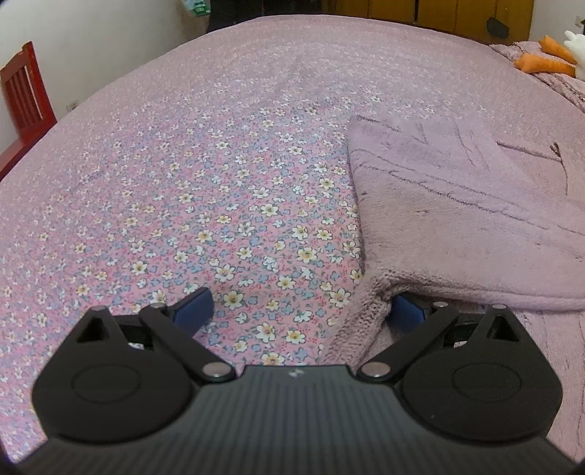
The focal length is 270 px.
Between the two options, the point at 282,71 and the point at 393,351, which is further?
the point at 282,71

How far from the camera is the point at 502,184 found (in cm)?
18.6

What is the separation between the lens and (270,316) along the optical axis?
0.442 ft

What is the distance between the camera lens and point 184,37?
5.127 feet

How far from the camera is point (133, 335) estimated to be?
81mm

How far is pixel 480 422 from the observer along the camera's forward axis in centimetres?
3.6

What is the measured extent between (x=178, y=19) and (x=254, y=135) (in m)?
2.103

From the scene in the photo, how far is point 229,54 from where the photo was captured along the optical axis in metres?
0.493

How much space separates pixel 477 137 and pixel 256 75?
326 millimetres

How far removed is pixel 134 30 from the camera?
1122mm

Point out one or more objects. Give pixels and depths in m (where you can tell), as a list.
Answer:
- pink fleece garment (456,219): 0.162 m
- red wooden chair (22,102)
- flowered bedspread (219,204): 0.187 m

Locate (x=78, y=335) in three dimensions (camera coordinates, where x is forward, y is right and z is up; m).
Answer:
(0.062, -0.071, -0.034)

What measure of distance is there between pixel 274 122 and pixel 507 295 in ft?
0.817

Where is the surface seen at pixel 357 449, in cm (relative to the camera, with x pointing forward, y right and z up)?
(3.7, 1.1, -3.9)

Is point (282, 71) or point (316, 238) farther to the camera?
point (282, 71)

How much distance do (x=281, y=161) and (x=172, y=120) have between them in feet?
0.586

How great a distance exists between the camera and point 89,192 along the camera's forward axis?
21.2cm
